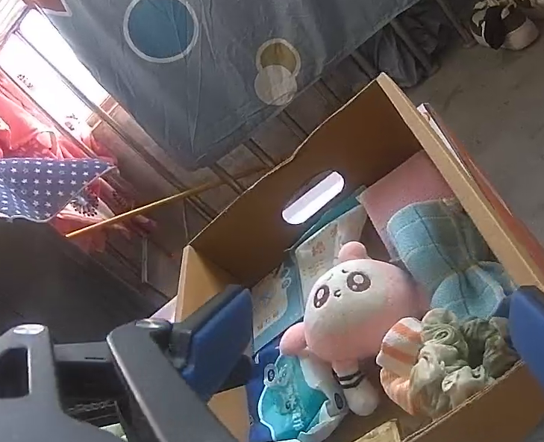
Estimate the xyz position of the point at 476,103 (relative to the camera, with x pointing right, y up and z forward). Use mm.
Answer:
(511, 295, 1324)

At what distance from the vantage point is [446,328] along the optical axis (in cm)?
32.7

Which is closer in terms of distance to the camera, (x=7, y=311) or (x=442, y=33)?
(x=7, y=311)

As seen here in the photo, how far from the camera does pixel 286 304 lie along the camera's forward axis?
550 mm

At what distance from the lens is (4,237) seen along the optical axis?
1079 millimetres

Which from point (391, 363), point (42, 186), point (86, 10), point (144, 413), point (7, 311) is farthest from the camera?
point (86, 10)

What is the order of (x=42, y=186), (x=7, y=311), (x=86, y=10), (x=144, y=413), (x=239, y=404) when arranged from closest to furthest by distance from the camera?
(x=144, y=413)
(x=239, y=404)
(x=7, y=311)
(x=42, y=186)
(x=86, y=10)

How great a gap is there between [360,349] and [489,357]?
4.80 inches

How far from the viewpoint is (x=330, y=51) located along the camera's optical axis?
4.820 ft

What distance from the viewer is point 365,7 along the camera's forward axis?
1.387 m

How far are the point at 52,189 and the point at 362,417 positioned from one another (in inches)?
37.75

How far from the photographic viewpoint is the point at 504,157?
1.143 metres

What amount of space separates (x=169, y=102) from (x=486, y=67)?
894mm

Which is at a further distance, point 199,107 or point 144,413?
point 199,107

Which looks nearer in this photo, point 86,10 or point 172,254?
point 86,10

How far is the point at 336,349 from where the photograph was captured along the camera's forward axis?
40.2cm

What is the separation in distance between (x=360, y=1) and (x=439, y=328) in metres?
1.231

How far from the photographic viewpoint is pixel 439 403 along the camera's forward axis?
0.304m

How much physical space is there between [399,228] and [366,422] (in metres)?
0.152

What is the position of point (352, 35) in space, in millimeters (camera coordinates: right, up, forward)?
(207, 496, 1437)

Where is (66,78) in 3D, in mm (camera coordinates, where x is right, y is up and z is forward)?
(-668, 430, 1660)

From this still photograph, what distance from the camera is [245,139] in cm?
164.7

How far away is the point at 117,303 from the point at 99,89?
77.8 centimetres
